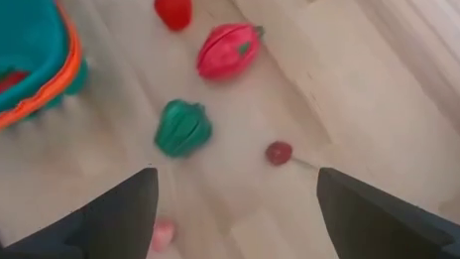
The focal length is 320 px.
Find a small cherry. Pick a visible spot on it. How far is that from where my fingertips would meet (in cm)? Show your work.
Where the fingertips would meet: pixel (244, 176), depth ≈ 10.9 cm
Small cherry: pixel (280, 152), depth ≈ 30.9 cm
Ahead = object depth - fingertip depth = 30.9 - 10.9 = 20.0 cm
Right of the fingertips ≈ 5.4 cm
Down from the fingertips ≈ 1.1 cm
Distance = √(ahead² + right² + down²) = √(20.0² + 5.4² + 1.1²) = 20.7 cm
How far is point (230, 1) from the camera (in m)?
0.36
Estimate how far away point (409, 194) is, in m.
0.31
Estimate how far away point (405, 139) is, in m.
0.32
